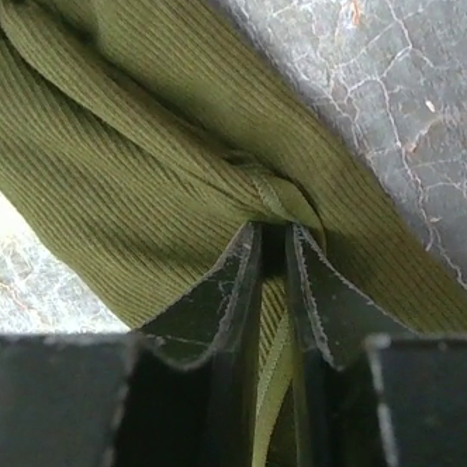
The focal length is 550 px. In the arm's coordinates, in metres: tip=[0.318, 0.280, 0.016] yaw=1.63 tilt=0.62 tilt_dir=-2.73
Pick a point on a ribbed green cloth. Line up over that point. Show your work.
Ribbed green cloth: pixel (135, 130)
Going straight down, the gripper lands at: (274, 237)
Offset right in the picture ≈ -0.034 m
Offset up in the picture ≈ 0.029 m
Picture right, in the arm's axes = (cos(yaw), sin(yaw)) = (cos(1.63), sin(1.63)) = (-0.059, 0.998)
Picture up, in the arm's axes = (-sin(yaw), cos(yaw)) = (-0.998, -0.059)
Move = offset right × picture right + offset up × picture up = -0.034 × (-0.059, 0.998) + 0.029 × (-0.998, -0.059) = (-0.027, -0.036) m
Target = tip + move = (0.318, 0.280) + (-0.027, -0.036) = (0.291, 0.244) m
Distance to move = √((-0.027)² + (-0.036)²) = 0.045 m
Lined up already (within 0.02 m)? 0.045 ≥ 0.02, so no
